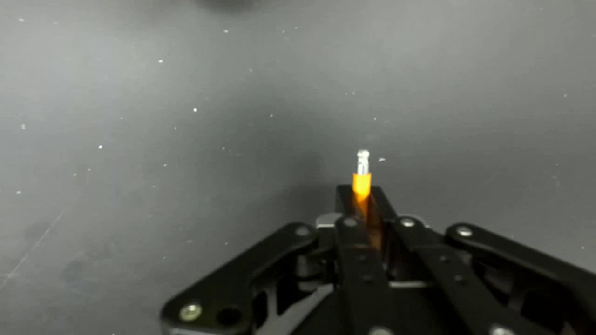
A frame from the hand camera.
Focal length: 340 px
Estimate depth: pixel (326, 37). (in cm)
18.9 cm

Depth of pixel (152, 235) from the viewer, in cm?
20.4 cm

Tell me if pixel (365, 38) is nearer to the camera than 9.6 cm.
no

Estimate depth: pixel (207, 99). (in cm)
19.0 cm

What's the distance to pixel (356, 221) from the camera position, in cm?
12.8 cm

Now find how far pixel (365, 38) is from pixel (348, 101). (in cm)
3.6 cm

